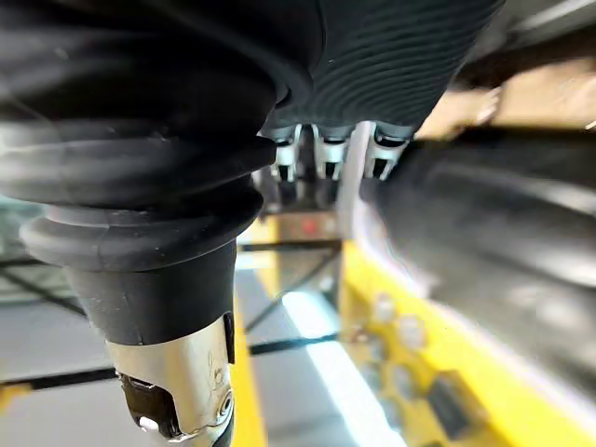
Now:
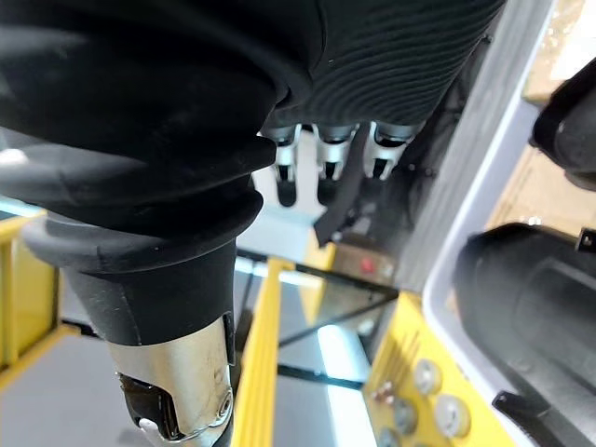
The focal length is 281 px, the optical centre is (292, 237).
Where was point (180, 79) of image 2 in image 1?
on the gripper
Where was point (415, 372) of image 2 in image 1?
[375, 307]
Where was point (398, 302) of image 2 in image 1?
[343, 251]
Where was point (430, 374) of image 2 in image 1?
[387, 304]
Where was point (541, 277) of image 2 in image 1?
[440, 186]
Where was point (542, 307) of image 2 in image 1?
[446, 212]
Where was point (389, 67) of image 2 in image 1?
on the gripper
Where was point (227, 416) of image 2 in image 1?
on the gripper
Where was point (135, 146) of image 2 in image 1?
on the gripper
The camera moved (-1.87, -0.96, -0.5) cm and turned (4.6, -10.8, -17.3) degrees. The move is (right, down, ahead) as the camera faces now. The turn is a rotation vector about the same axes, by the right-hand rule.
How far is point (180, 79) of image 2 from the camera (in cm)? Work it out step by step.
Match in image 1: it moves with the camera, so can't triangulate
Depth ~ 4.1 cm
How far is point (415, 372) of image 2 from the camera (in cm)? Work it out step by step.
Match in image 1: (375, 307)
Lens distortion: small
Corrected for the turn = (375, 307) rotated by (-4.6, 10.8, 17.3) degrees = (408, 370)
Disparity in x = 408 - 415 = -7 px, too small to triangulate
Depth ~ 78.0 cm
